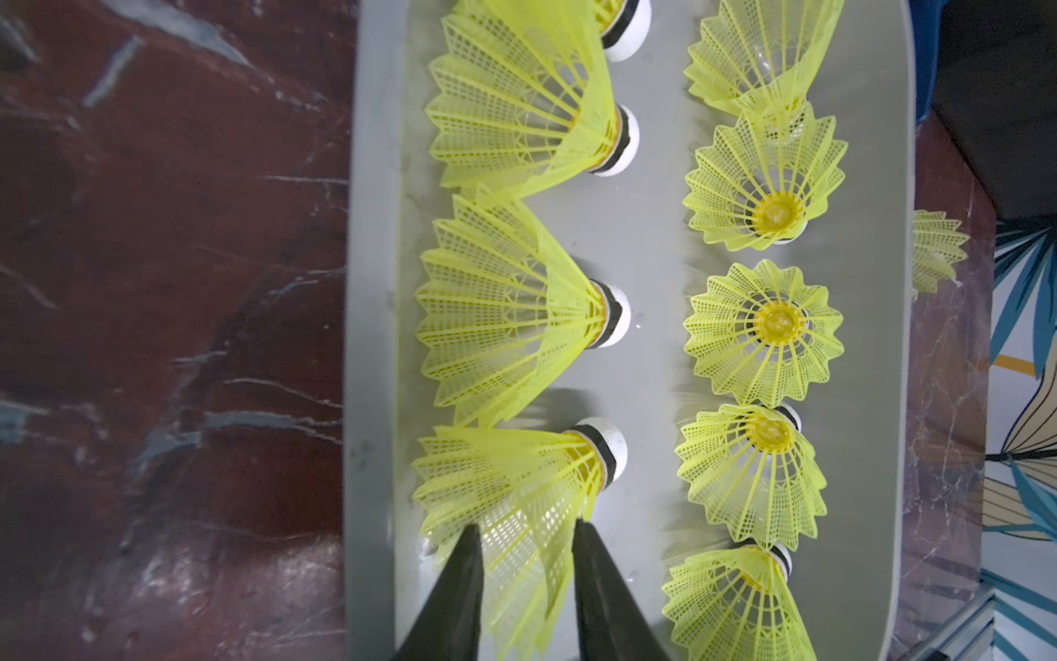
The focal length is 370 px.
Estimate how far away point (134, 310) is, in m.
0.098
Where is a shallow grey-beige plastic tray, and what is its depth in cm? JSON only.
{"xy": [618, 218], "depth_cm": 17.3}
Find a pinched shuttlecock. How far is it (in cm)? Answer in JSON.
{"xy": [761, 324], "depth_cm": 21.3}
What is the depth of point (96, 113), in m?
0.094
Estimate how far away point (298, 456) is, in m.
0.117
